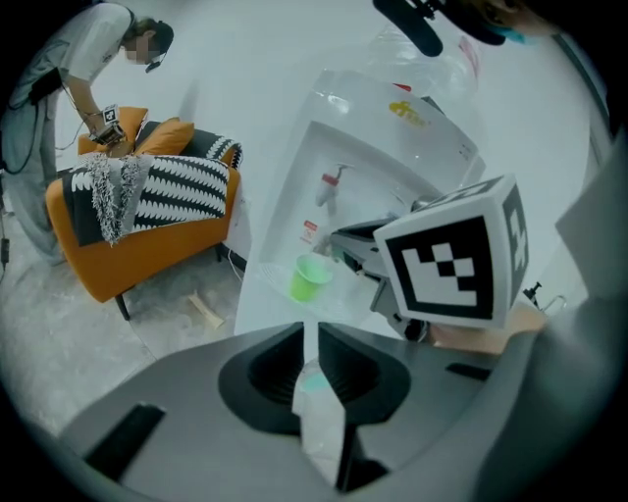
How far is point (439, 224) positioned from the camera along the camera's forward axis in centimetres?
5.7

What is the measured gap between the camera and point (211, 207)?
0.455m

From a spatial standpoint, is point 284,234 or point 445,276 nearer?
point 445,276

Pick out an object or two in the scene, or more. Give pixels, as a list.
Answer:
- small white packet (321, 424)
- orange sofa (147, 229)
- cup (310, 278)

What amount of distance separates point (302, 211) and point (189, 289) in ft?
2.258

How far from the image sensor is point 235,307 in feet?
2.102

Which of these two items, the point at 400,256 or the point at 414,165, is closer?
the point at 400,256

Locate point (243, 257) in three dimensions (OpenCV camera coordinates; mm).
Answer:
(-378, 36, 754)

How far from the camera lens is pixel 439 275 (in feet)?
0.210

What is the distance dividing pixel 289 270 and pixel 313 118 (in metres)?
0.289

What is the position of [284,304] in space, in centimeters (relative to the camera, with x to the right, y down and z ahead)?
(-7.5, 13.5, 35.6)

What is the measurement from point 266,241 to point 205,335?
0.543m

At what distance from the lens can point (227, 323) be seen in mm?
566

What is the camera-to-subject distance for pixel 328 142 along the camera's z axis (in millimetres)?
192

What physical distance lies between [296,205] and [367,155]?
14.4 cm

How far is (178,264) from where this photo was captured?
61.0 cm

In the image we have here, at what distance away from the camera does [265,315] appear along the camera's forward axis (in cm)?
39.6

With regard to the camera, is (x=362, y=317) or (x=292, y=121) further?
(x=292, y=121)
